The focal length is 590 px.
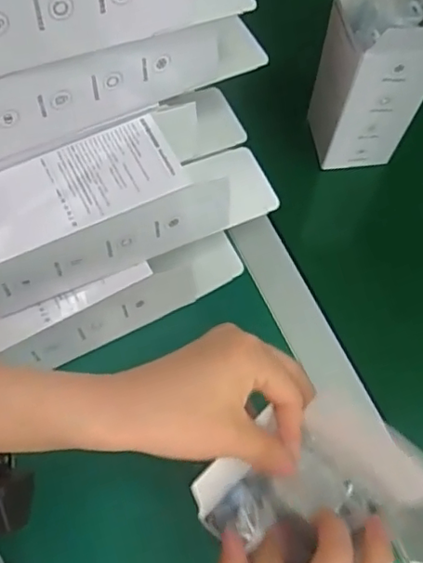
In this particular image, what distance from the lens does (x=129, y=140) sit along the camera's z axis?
44.6 centimetres

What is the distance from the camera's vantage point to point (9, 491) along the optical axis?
0.322 metres

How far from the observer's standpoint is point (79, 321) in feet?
1.580

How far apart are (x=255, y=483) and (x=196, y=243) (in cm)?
21.4

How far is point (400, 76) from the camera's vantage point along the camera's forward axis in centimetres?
48.4

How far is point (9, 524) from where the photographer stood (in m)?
0.324

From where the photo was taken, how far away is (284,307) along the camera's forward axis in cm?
59.1

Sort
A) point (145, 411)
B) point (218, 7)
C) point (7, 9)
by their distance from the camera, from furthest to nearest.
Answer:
point (218, 7) → point (7, 9) → point (145, 411)

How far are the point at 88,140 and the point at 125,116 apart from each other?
0.034 meters

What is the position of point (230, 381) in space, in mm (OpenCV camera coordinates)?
(9, 49, 294)

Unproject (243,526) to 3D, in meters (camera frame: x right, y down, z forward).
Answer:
(0.018, 0.135, 0.335)

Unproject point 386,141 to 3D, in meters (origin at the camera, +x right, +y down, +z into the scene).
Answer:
(0.169, -0.136, 0.566)

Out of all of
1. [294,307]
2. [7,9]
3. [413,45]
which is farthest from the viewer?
[294,307]

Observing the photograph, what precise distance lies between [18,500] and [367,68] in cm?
39.6

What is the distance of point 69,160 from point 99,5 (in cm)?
11.6

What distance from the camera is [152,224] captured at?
449 millimetres

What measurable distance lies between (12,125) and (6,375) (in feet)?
0.616

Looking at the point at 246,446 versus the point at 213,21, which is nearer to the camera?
the point at 246,446

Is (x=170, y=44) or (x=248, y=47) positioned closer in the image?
(x=170, y=44)

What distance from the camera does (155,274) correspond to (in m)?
0.499

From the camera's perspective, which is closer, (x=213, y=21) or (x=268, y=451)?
(x=268, y=451)

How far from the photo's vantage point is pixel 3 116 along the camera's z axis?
39.7 centimetres
